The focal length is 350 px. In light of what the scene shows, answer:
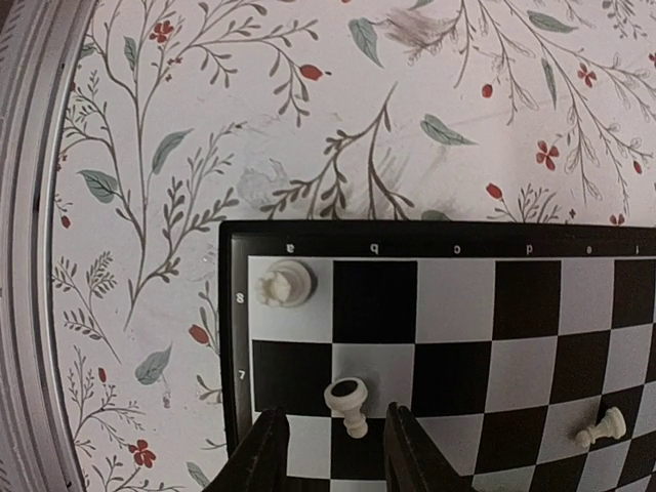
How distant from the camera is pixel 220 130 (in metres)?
0.15

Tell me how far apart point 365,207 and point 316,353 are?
6.3 centimetres

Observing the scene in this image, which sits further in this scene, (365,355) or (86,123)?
(86,123)

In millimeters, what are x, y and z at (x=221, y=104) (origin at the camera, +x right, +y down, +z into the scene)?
(-52, -67, 153)

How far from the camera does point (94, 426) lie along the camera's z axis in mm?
152

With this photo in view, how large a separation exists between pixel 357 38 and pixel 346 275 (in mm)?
113

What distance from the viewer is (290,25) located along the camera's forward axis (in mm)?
153

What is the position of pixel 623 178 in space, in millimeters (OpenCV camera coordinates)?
(155, -34, 137)

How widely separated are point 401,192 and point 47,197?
0.651ft

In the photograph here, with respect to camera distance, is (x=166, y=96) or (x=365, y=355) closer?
(x=365, y=355)

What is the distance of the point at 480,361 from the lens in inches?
4.87

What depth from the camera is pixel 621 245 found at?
120 mm

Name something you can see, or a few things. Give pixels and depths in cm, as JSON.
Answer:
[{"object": "board", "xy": [451, 304], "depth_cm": 12.6}, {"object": "white pawn", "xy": [349, 404], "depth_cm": 11.9}, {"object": "white rook", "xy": [285, 283], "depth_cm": 10.4}]

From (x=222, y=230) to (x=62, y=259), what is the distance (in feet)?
0.37

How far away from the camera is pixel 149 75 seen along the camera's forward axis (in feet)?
0.52

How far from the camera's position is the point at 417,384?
0.411 feet

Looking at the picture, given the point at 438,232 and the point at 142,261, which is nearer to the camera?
the point at 438,232

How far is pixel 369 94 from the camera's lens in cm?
14.8
